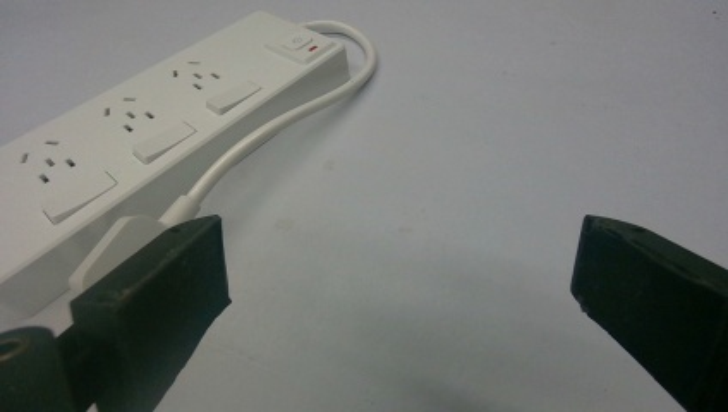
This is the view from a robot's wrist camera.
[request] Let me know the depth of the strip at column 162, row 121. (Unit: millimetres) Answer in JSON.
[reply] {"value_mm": 201}
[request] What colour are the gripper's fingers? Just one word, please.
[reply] Black
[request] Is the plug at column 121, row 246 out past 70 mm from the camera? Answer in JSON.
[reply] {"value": true}
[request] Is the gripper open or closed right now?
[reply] It's open
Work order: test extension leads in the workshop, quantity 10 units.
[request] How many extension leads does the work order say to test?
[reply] The work order says to test 10 units.
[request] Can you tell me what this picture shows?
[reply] A white power strip with sockets, switches and a cable lies on a pale surface, with two gripper fingers reaching in from the edges.
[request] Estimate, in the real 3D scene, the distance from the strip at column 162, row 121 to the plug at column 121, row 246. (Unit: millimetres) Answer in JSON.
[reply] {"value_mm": 85}
